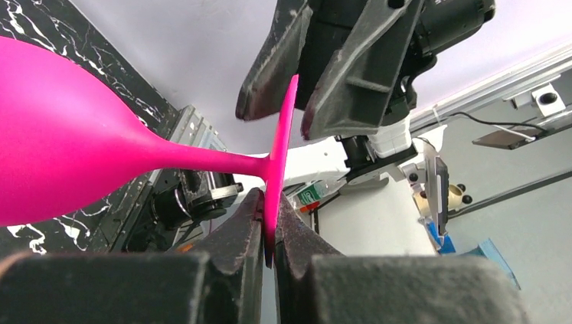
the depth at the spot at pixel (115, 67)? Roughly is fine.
23 inches.
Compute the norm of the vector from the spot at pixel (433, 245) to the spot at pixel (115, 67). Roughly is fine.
100 inches.
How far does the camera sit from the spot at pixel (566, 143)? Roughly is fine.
107 inches.
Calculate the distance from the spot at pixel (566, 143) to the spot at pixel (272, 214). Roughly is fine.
136 inches.
